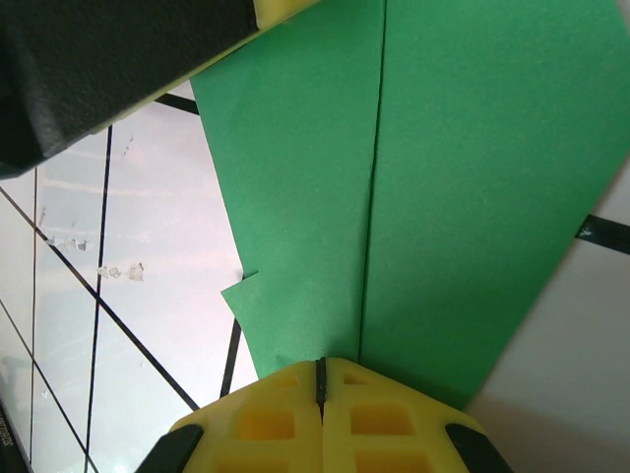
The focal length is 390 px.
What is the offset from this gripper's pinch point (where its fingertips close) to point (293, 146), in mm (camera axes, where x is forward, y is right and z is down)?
(3, -7, -58)

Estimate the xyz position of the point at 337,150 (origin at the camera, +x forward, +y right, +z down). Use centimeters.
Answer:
(8.8, 0.5, -2.0)

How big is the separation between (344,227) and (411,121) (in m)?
0.027

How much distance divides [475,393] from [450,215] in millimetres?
34

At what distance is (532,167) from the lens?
6.3 centimetres

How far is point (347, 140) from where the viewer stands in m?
0.086

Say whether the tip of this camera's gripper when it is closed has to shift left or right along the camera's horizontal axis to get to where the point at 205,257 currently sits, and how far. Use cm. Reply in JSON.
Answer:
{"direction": "left", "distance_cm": 3.8}

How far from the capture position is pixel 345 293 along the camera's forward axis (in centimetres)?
9.0

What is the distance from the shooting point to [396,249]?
0.081 m

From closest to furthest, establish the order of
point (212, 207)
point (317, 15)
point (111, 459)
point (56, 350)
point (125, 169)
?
1. point (317, 15)
2. point (212, 207)
3. point (125, 169)
4. point (111, 459)
5. point (56, 350)

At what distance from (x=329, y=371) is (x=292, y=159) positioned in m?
0.051

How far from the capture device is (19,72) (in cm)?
5.0

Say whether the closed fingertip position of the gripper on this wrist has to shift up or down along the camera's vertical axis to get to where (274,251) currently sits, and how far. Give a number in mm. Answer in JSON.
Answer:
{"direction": "up", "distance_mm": 31}

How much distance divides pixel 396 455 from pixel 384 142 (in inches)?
2.24

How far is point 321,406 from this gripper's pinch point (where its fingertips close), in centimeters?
2.5

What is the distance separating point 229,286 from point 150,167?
6.0 cm

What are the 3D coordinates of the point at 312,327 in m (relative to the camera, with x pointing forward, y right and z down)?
(0.097, -0.001, 0.022)

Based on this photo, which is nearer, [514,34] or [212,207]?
[514,34]

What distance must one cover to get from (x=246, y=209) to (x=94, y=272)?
0.392 ft

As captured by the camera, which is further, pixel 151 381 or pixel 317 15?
pixel 151 381

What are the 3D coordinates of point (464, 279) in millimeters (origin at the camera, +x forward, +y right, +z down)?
(73, 28, 7)

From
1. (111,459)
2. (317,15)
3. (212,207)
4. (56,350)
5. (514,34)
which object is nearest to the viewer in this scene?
(514,34)

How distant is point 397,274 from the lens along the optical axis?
3.20 inches

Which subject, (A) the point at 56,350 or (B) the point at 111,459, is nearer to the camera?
(B) the point at 111,459

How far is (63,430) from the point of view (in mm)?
244

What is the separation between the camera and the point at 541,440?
0.067 metres

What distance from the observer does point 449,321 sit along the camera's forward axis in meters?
0.075
